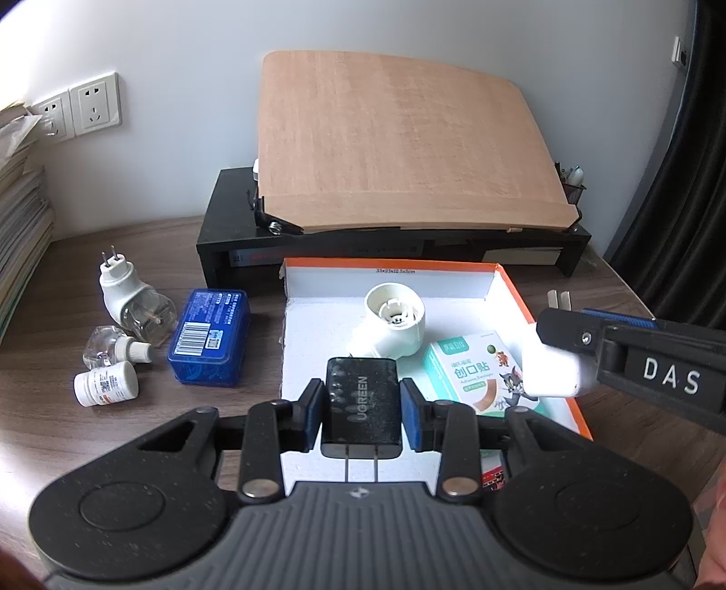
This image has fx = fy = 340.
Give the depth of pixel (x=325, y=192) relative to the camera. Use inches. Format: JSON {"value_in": 12.4}
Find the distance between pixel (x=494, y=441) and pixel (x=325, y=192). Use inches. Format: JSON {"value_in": 11.1}
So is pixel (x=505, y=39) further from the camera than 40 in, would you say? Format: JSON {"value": false}
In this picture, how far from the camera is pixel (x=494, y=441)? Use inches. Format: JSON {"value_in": 3.5}
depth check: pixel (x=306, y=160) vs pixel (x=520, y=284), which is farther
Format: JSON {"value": "pixel (x=520, y=284)"}
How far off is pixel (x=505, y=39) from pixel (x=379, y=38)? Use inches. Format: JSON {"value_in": 8.2}
